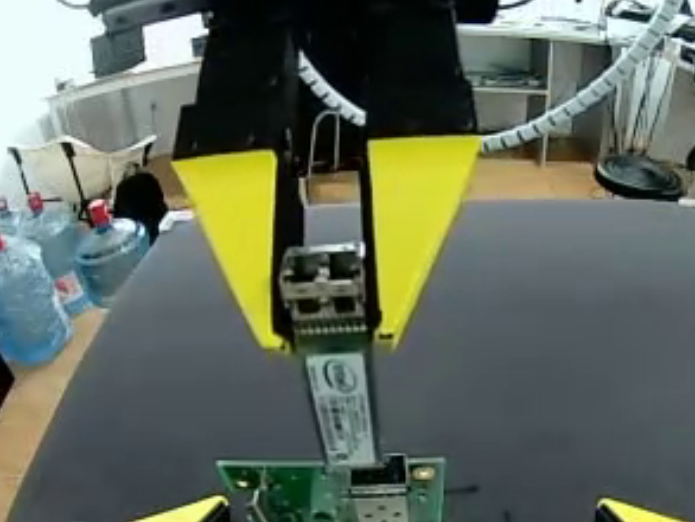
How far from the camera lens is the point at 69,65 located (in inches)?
96.43

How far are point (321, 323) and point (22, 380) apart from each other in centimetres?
187.3

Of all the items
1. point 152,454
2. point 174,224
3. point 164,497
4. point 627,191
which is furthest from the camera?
point 627,191

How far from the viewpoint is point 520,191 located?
230.8 centimetres

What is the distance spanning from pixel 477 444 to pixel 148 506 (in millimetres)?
220

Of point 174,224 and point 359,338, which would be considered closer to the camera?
point 359,338

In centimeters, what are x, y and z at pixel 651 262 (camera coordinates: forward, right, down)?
(44.0, 30.5, -0.6)

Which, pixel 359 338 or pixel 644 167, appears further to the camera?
pixel 644 167

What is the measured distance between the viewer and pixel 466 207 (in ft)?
1.83

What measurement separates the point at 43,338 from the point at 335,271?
6.010 ft

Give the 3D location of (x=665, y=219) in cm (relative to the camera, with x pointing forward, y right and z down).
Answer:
(51.3, 37.8, -6.1)

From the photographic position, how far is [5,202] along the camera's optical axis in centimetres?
176.6

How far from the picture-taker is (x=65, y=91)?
7.249 feet

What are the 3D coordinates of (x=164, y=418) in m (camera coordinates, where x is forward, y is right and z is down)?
(0.340, -0.138, 0.112)

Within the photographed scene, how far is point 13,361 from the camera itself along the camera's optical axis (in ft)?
5.10

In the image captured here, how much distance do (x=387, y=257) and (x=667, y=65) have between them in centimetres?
237.3

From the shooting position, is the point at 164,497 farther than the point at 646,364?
No

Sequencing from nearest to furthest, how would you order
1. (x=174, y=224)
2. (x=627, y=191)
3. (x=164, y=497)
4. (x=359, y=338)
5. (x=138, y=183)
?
(x=359, y=338), (x=164, y=497), (x=174, y=224), (x=627, y=191), (x=138, y=183)

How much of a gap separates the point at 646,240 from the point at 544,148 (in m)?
2.29

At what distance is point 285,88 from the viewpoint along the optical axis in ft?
0.40

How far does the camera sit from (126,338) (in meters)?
0.42

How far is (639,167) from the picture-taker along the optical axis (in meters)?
1.50

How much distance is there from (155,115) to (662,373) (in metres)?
3.23
